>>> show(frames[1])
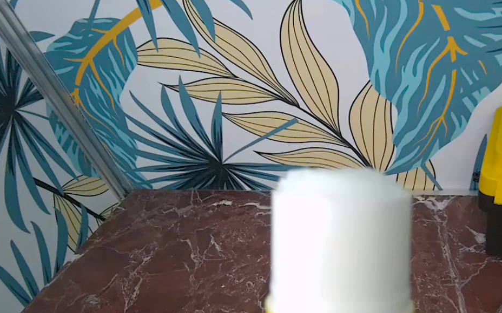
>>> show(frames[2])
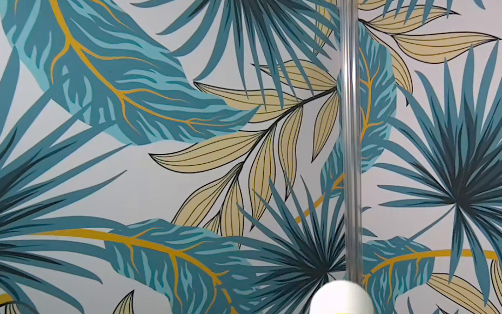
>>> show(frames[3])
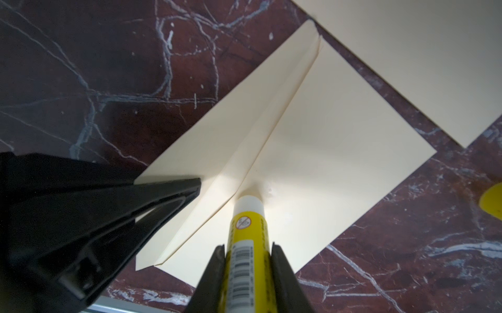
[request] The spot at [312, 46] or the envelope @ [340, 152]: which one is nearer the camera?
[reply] spot at [312, 46]
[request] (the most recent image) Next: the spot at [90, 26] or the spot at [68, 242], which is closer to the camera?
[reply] spot at [68, 242]
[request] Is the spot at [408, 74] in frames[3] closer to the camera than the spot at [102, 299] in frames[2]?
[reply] Yes
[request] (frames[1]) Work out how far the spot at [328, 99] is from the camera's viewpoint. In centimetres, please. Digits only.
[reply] 65.7
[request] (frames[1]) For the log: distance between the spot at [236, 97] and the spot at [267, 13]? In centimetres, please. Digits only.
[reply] 16.6
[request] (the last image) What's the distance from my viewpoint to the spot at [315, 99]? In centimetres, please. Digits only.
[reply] 11.2
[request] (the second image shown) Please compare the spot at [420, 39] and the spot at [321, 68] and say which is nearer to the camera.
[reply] spot at [420, 39]
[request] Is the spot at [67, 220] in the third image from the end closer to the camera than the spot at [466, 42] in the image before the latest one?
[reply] No
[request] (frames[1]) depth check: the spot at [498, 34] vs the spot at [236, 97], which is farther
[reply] spot at [236, 97]
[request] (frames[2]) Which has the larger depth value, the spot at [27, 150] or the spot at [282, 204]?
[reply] spot at [282, 204]
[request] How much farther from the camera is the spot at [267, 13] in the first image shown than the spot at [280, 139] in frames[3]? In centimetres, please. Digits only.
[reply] 50.4
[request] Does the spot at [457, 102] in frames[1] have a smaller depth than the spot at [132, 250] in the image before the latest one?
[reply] Yes
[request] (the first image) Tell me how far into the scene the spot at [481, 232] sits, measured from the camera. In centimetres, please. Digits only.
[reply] 51.9
